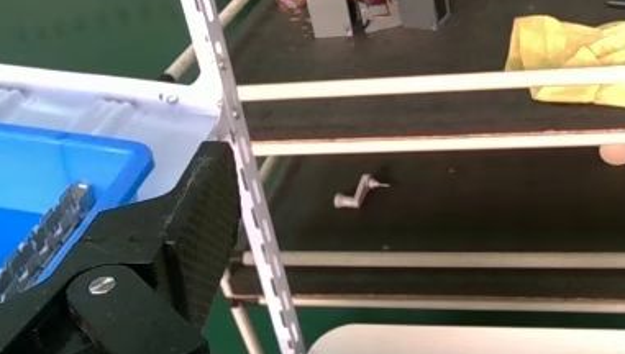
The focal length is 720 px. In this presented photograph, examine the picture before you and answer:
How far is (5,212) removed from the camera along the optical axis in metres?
0.583

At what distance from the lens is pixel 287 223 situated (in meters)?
1.600

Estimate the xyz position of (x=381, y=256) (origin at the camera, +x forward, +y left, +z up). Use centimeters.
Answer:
(145.1, -14.3, -16.0)

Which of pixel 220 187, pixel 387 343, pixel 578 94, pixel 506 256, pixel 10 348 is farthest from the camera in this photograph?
pixel 506 256

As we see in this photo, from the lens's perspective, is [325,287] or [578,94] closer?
[578,94]

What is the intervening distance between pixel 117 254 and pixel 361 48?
1292mm

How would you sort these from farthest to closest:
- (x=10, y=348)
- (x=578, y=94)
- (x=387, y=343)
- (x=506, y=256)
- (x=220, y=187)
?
(x=506, y=256)
(x=578, y=94)
(x=387, y=343)
(x=220, y=187)
(x=10, y=348)

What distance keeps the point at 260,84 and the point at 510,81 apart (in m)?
0.432

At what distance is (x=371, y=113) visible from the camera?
121.1 centimetres

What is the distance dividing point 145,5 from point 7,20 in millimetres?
679

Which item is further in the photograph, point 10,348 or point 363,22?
point 363,22

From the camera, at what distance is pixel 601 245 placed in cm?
136.3

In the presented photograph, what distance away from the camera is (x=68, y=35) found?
3.710 m

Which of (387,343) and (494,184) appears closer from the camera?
(387,343)

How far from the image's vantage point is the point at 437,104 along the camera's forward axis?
3.856ft

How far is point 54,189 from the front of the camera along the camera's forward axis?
55.8cm

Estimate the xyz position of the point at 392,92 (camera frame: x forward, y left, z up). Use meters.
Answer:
(1.171, -0.135, 0.140)

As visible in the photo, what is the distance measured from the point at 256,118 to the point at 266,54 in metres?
0.197

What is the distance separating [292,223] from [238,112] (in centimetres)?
92.0

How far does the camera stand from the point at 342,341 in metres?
0.814

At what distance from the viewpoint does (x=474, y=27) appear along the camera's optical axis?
1.366m

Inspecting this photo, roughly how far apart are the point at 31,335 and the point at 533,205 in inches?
58.20

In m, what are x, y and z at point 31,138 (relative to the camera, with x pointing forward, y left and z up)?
(0.533, 0.193, 0.028)
